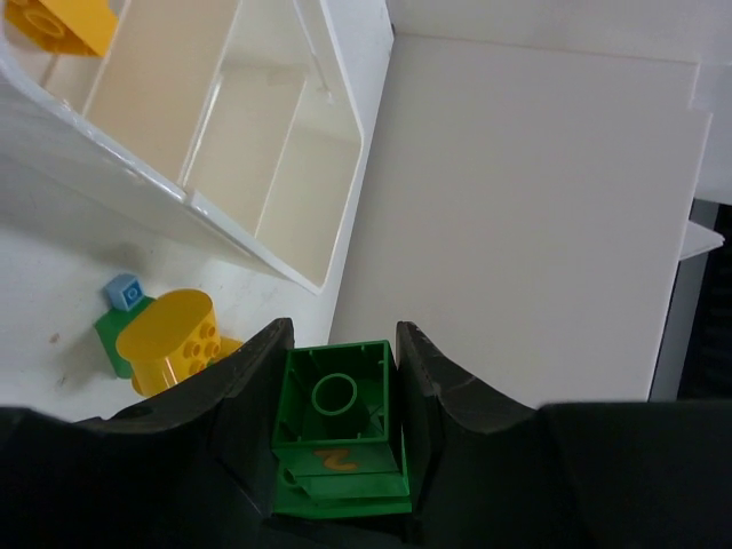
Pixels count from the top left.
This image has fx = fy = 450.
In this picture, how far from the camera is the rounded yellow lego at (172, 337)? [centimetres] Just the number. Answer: 24.9
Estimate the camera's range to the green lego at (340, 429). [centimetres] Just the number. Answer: 12.5
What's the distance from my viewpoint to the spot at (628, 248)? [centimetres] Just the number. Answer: 73.6
